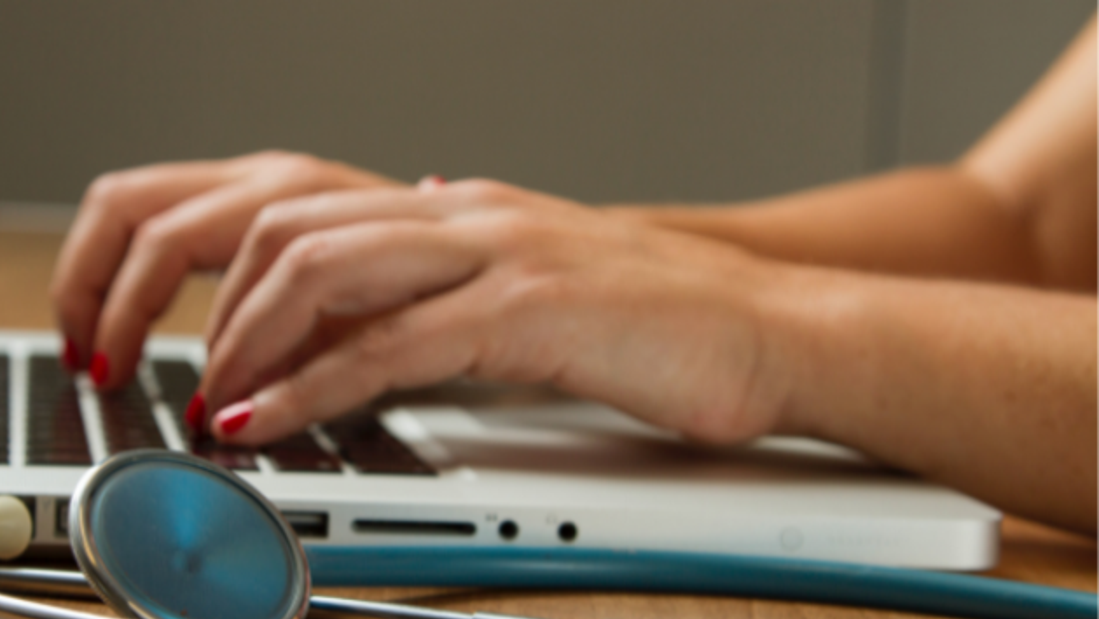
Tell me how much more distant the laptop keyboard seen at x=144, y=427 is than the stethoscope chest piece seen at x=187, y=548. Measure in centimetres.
13.0 cm

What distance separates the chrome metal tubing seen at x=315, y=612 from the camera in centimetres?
33.0 cm

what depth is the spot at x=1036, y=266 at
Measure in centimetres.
66.3 cm

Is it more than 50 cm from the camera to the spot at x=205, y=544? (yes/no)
no

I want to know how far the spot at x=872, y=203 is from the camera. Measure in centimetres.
66.2 cm

